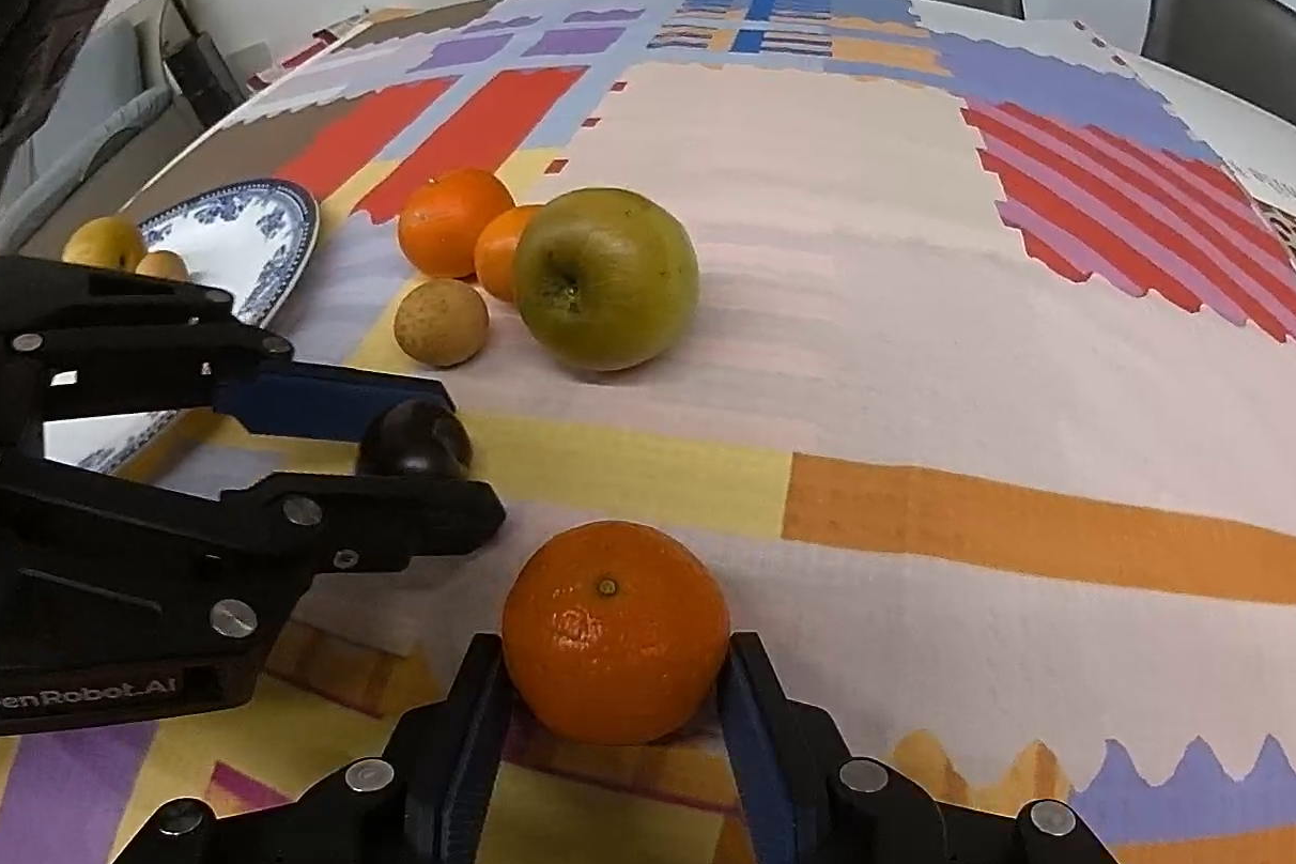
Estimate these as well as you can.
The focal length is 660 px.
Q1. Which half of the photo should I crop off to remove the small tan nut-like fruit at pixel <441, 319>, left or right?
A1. left

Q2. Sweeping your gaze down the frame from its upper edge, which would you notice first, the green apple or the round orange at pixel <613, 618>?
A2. the green apple

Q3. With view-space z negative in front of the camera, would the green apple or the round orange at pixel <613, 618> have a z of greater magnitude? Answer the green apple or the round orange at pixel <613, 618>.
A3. the green apple

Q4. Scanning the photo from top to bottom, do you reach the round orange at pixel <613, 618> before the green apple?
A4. no

